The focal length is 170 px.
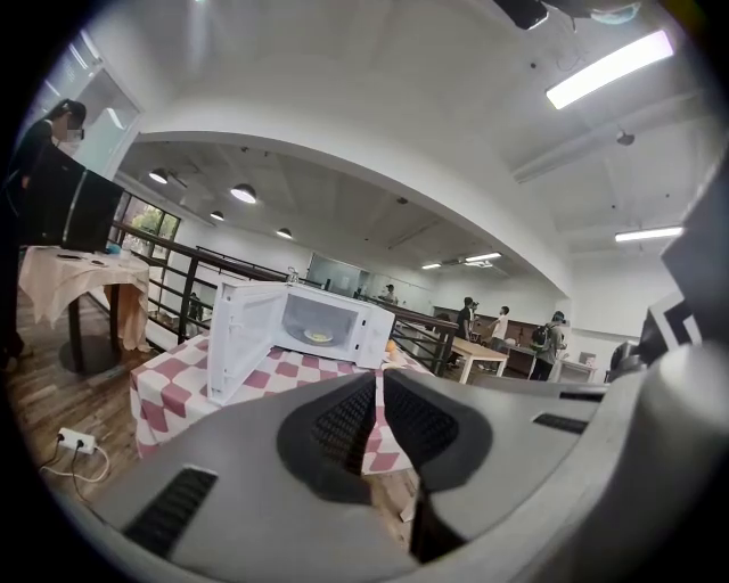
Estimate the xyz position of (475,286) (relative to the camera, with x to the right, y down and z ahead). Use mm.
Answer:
(3188, -69, 4809)

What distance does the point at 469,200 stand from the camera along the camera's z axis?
1693 millimetres

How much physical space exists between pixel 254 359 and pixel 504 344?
498.0cm

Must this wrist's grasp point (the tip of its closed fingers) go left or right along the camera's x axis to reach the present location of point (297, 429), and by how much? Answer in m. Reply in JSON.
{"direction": "left", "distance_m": 0.034}

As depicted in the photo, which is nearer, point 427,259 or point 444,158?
point 444,158

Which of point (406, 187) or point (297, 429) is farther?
point (406, 187)

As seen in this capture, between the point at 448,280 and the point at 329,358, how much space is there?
15.976ft

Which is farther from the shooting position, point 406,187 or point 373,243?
point 373,243

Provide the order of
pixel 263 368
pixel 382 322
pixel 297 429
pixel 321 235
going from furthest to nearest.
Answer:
pixel 321 235 → pixel 382 322 → pixel 263 368 → pixel 297 429

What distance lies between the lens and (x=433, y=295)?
4.744m

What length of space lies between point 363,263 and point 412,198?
286.1 cm

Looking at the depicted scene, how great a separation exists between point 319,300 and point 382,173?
138.6 centimetres

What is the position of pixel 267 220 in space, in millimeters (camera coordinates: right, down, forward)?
(-2633, -1729, 3785)

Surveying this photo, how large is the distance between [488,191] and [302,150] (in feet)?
7.157

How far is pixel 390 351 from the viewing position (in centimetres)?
94.8

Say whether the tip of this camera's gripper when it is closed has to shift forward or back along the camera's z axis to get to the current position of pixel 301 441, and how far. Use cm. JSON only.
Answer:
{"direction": "back", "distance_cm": 6.6}

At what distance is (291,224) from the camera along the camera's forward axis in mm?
3955

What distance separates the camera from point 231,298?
0.734 feet

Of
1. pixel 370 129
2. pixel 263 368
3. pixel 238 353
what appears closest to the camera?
pixel 238 353

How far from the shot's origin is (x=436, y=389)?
0.073 m

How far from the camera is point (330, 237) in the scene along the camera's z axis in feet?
13.877

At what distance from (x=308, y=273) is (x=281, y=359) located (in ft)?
12.625

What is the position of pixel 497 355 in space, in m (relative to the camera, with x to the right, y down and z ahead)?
(1.633, 0.877, 1.861)

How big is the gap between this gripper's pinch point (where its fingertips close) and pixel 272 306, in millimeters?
539

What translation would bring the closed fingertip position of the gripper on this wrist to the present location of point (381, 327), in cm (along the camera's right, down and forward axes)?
(3.0, 10.0, 55.9)

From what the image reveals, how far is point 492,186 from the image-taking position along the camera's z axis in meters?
1.793

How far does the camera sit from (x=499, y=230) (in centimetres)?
182.6
